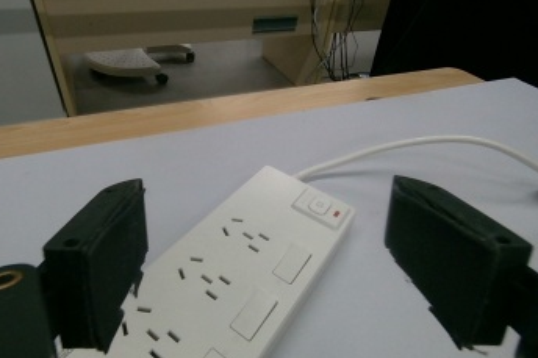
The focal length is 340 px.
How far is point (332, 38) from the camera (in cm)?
156.7
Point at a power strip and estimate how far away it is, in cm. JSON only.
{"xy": [225, 286], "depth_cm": 20.5}
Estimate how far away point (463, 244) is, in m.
0.071
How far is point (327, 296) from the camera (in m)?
0.231
